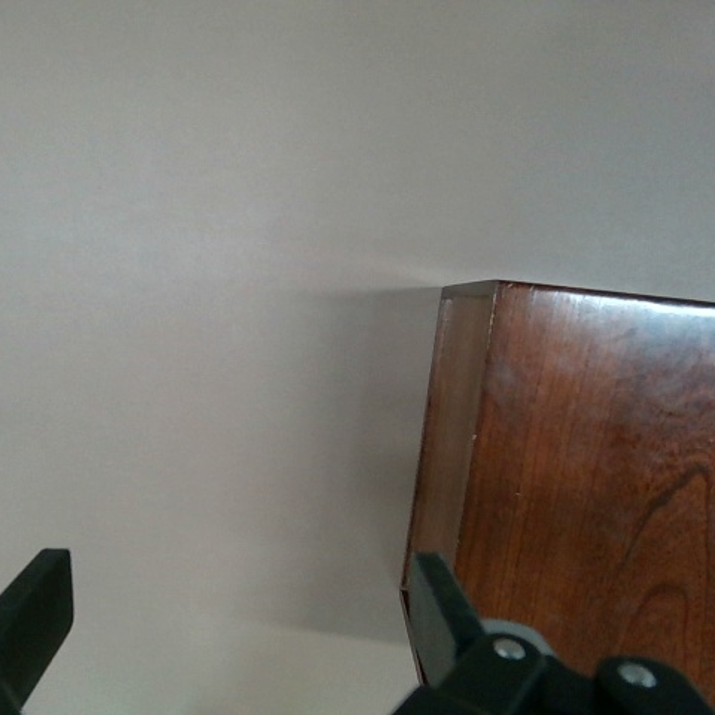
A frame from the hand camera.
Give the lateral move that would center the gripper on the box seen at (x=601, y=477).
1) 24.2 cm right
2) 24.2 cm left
1
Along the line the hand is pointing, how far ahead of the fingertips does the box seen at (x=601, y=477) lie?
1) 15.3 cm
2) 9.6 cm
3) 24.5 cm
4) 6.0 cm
3
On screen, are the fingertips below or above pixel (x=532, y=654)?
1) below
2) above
2
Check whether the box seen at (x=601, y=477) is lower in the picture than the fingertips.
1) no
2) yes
1
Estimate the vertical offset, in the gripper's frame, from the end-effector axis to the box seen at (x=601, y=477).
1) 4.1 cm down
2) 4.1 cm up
1
